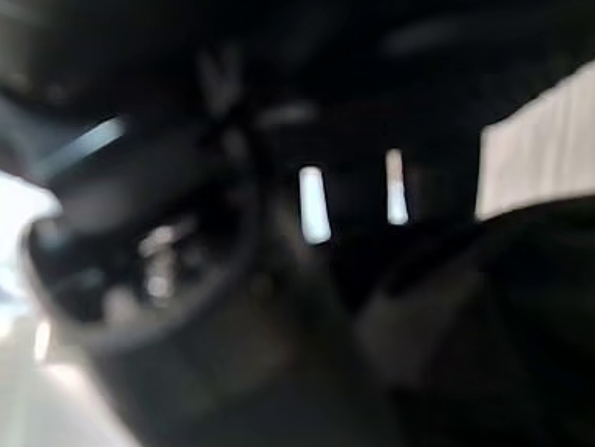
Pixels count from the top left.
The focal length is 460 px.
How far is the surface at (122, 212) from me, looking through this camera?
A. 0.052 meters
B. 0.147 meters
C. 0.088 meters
A. 0.052 meters
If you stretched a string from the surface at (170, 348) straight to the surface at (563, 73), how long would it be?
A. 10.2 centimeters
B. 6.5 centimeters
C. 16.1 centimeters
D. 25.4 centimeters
B. 6.5 centimeters
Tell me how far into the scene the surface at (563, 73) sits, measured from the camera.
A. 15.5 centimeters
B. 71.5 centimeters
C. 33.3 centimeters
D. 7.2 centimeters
D. 7.2 centimeters
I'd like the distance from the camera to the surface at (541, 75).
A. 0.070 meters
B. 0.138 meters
A. 0.070 meters
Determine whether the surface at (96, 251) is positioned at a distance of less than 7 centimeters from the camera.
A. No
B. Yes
B. Yes
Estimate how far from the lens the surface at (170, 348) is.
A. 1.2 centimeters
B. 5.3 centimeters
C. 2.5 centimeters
B. 5.3 centimeters
